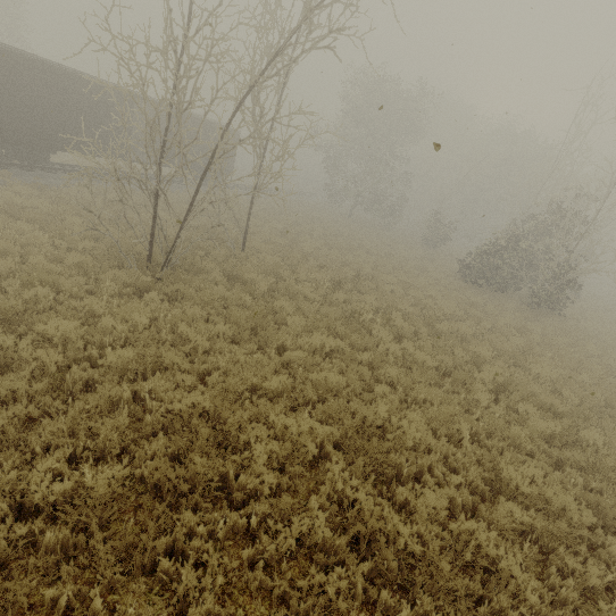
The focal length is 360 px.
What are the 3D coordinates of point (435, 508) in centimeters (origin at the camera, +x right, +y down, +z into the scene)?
(189, 294, 534)

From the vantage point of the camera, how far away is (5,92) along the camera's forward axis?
50.6 feet

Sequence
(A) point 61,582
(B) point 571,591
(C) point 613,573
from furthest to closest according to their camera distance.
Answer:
1. (C) point 613,573
2. (B) point 571,591
3. (A) point 61,582

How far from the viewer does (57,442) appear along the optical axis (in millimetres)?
4847

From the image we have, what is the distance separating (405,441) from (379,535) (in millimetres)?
2182

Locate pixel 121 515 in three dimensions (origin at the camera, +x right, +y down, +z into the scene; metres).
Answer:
(-2.20, 2.45, 4.47)

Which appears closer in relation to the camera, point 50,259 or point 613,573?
point 613,573

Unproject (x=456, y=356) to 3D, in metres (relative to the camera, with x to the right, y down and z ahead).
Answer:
(4.41, 1.42, 10.61)

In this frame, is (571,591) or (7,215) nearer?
(571,591)

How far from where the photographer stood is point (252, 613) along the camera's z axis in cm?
386

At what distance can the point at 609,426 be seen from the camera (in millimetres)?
8710

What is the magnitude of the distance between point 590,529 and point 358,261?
14120 millimetres

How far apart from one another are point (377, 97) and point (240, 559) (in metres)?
34.3

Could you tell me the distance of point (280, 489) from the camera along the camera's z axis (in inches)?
207

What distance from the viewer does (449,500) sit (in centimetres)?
569

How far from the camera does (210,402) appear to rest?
582 centimetres

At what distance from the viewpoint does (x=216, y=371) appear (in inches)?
286

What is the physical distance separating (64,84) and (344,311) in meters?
17.3

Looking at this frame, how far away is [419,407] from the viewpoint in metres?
7.92

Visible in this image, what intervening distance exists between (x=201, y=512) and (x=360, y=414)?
3099 millimetres

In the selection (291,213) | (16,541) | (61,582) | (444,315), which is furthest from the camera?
(291,213)

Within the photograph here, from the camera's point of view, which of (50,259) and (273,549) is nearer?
(273,549)
